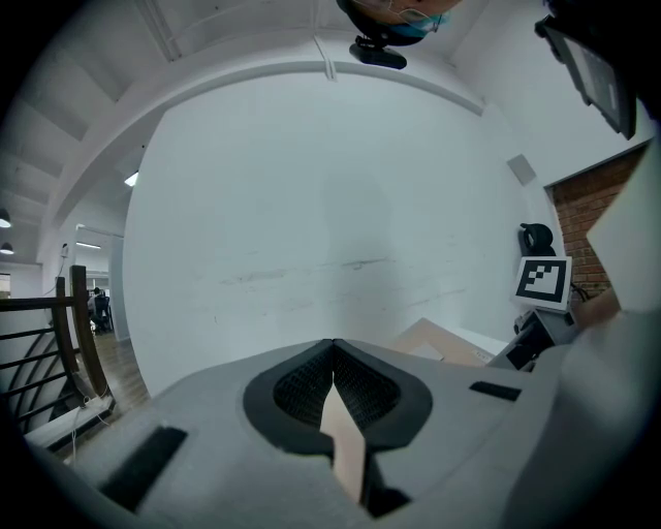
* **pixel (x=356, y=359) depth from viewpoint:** 8 cm
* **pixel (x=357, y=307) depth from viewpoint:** 44 cm
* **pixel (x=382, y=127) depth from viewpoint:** 52 cm
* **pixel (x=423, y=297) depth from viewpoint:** 47 cm
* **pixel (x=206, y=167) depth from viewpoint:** 43 cm
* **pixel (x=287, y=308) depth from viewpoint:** 42 cm
